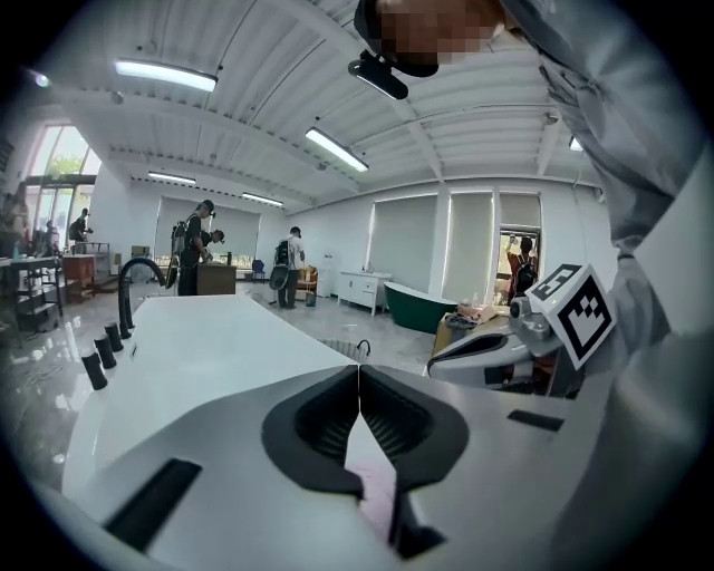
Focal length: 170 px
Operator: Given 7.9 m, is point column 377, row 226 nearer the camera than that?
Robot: yes
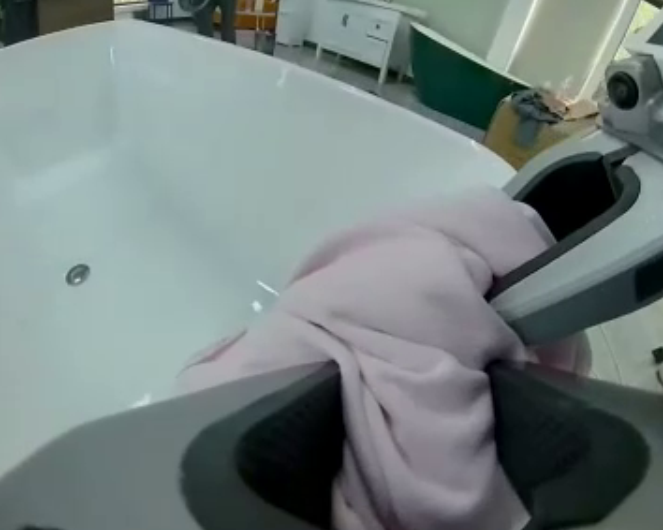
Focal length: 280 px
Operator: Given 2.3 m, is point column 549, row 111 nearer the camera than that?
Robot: yes
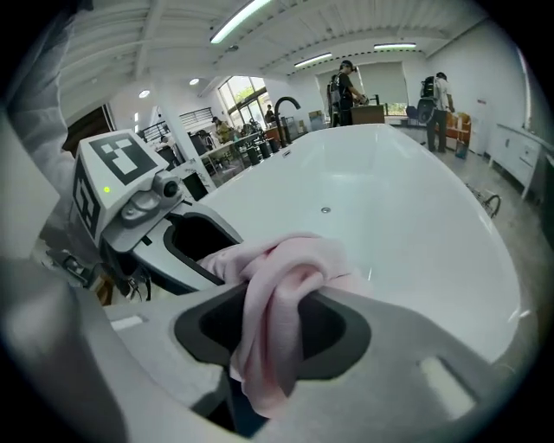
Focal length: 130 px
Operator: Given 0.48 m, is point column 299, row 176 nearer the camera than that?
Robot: no
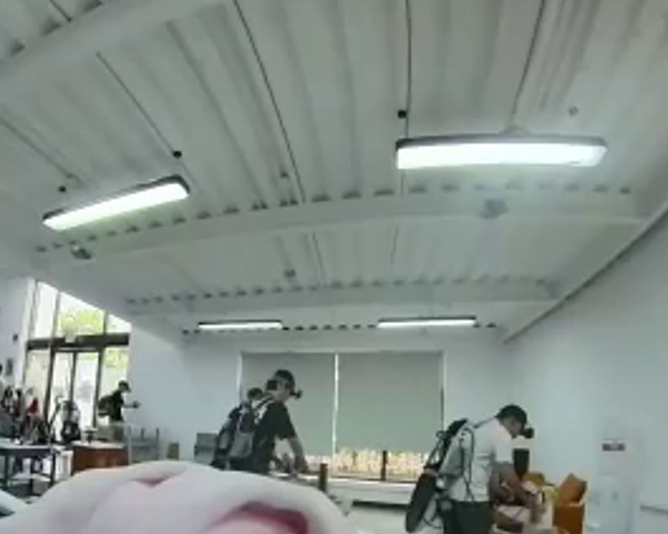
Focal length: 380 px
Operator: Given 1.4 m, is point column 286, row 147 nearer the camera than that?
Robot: no
